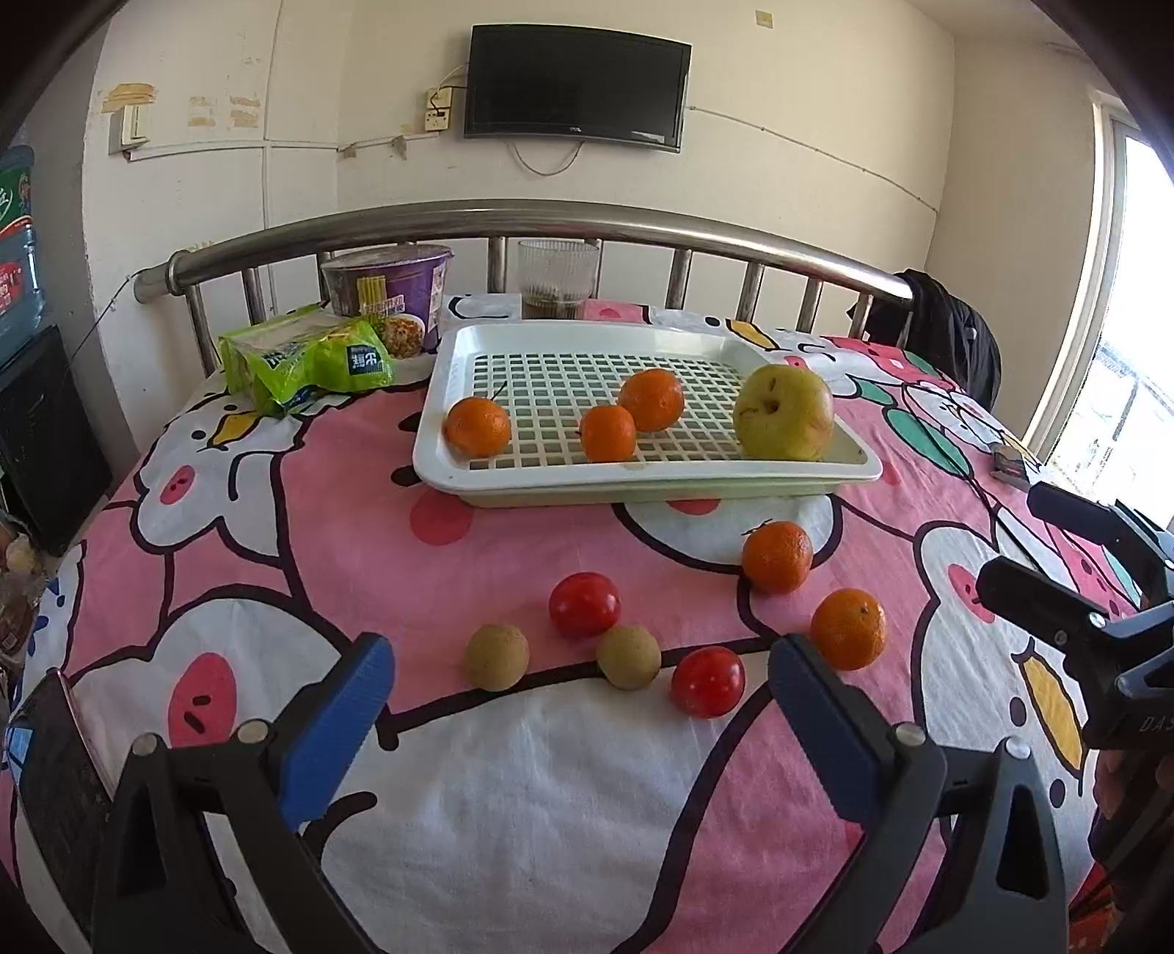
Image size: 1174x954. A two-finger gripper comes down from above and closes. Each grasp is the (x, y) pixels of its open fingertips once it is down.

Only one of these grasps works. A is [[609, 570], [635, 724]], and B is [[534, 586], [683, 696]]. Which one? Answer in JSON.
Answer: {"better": "A", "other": "blocked"}

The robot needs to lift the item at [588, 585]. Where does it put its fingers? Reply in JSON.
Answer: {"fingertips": [[555, 666], [641, 606]]}

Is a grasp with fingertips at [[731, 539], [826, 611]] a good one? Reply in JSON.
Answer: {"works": false, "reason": "blocked"}

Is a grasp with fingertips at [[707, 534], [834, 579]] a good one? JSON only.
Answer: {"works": true}

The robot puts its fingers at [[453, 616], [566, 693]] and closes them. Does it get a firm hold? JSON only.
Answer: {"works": true}

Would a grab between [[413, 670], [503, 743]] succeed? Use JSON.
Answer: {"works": false, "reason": "misses"}

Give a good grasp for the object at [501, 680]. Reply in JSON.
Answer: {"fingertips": [[441, 669], [555, 661]]}

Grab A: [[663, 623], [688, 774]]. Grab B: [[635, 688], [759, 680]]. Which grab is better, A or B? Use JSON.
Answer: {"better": "B", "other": "blocked"}

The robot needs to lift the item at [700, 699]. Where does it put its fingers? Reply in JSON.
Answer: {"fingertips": [[695, 633], [708, 757]]}

